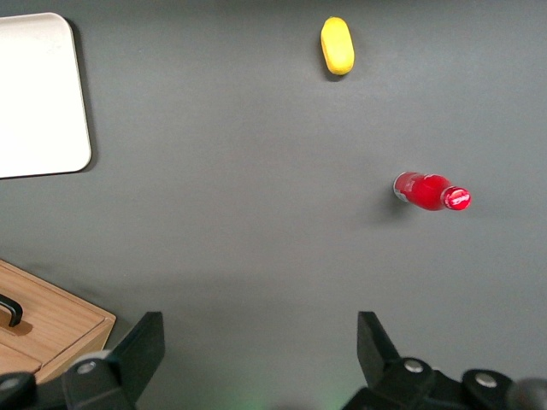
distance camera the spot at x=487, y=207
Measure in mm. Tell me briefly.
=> About 569 millimetres.
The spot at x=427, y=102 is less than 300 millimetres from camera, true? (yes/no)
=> No
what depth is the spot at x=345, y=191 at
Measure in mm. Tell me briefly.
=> About 576 millimetres.
